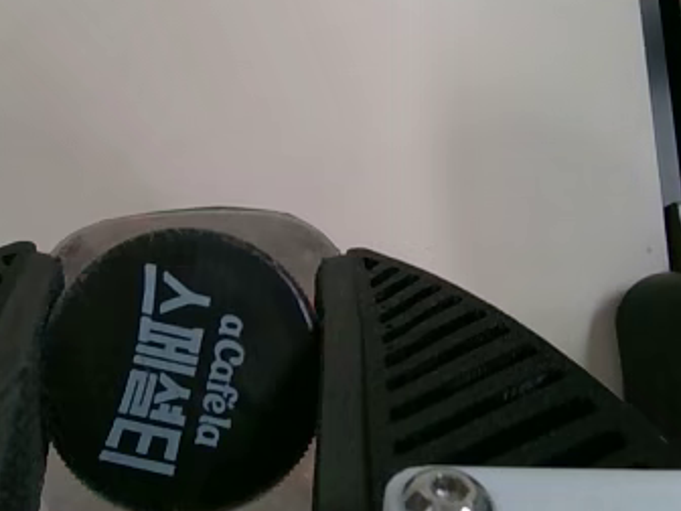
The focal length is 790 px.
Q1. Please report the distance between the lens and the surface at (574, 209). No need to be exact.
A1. Approx. 31 cm

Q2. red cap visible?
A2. Nope

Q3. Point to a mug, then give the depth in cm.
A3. No mug in this image

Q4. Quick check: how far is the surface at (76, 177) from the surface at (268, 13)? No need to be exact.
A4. Approx. 10 cm

